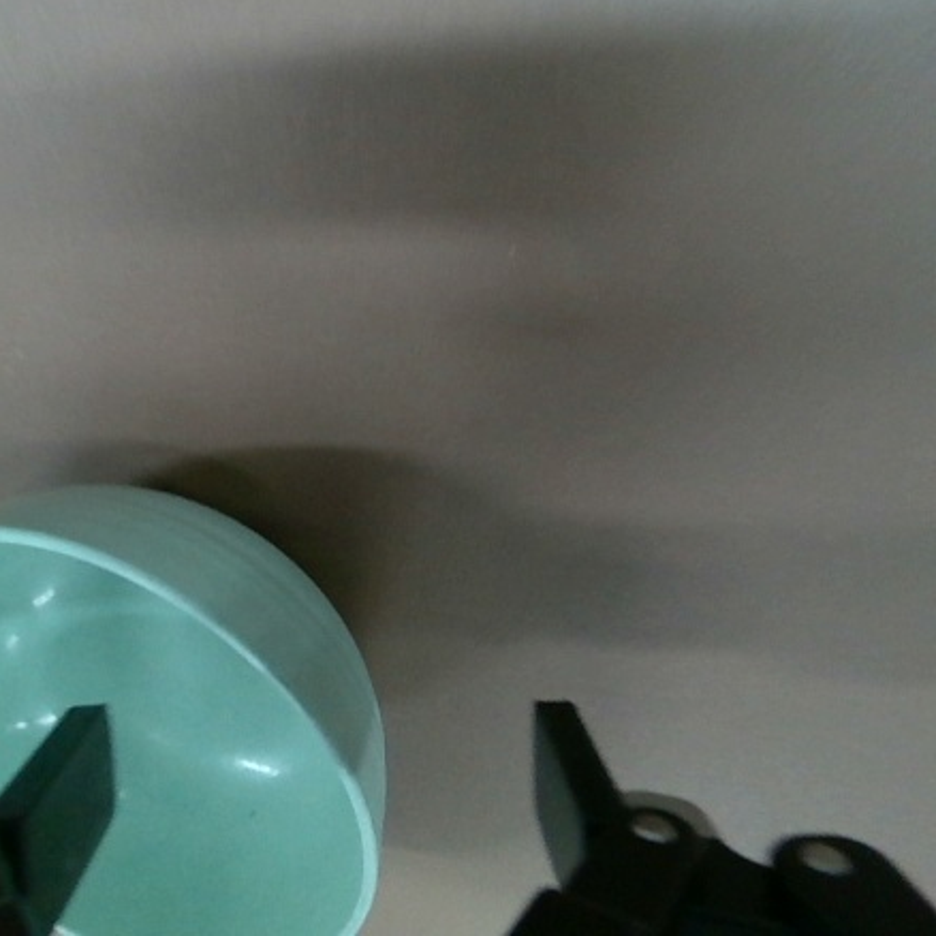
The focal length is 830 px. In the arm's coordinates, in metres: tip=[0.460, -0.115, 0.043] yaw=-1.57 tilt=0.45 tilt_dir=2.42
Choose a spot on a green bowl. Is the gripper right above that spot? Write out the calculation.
Green bowl: pixel (289, 785)
Going straight down, the gripper lands at: (327, 718)
Gap right in the image ~ -0.027 m
Gap up in the image ~ -0.067 m
Image right, in the arm's axes = (cos(yaw), sin(yaw)) = (cos(-1.57), sin(-1.57)) = (0.001, -1.000)
Image up, in the arm's axes = (-sin(yaw), cos(yaw)) = (1.000, 0.001)
Move = gap right * image right + gap up * image up = -0.027 * (0.001, -1.000) + (-0.067) * (1.000, 0.001) = (-0.067, 0.027) m
Target = tip + move = (0.460, -0.115) + (-0.067, 0.027) = (0.393, -0.088) m
Length of the move = sqrt((-0.067)**2 + 0.027**2) = 0.072 m
Lined up (within 0.02 m)? 0.072 >= 0.02, so no
